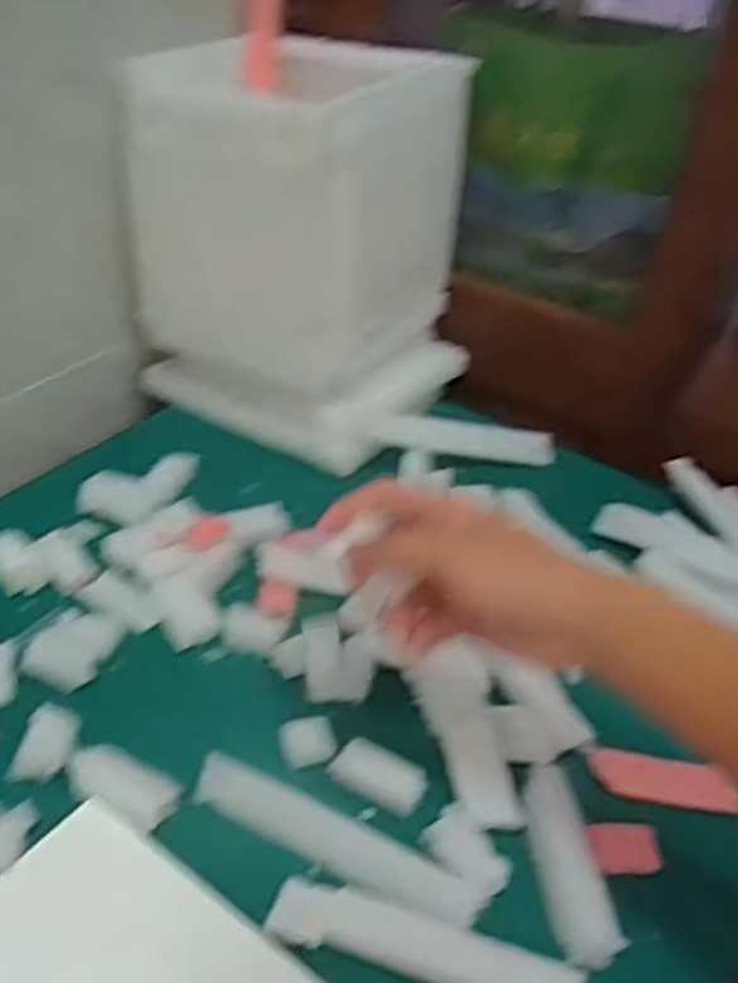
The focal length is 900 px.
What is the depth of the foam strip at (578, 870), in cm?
48.9
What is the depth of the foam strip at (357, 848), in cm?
49.1
